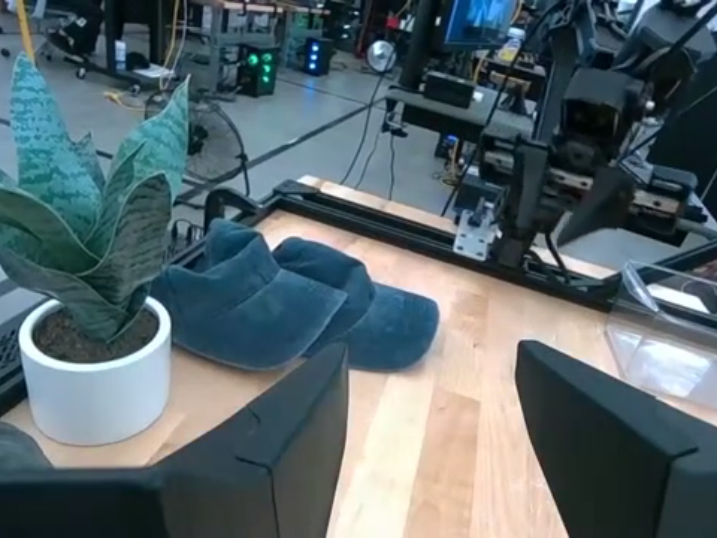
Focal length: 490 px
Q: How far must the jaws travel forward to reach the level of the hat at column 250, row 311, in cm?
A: 31.3 cm more.
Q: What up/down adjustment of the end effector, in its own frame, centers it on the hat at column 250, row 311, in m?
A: Move the gripper 0.130 m down.
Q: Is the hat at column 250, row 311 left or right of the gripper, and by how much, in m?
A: About 0.133 m to the left, I think.
